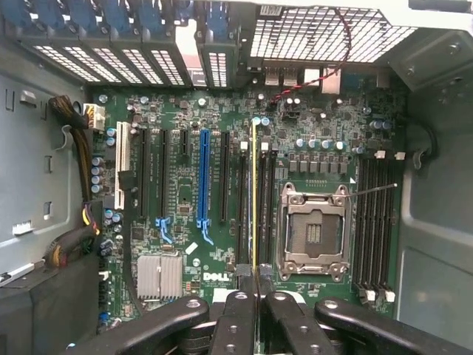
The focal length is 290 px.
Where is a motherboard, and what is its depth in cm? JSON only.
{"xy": [185, 259], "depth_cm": 30.3}
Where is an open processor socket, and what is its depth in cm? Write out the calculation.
Pixel: (313, 234)
Opposite edges: (311, 273), (315, 193)
Apparent size = sqrt((315 - 311)**2 + (273 - 193)**2) = 80 px
True size ~ 8.4 cm
Depth = focal length * true size / apparent size = 290 * 8.4 / 80 = 30.4 cm
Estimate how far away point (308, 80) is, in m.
0.27
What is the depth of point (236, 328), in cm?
8.6
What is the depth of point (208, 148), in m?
0.29
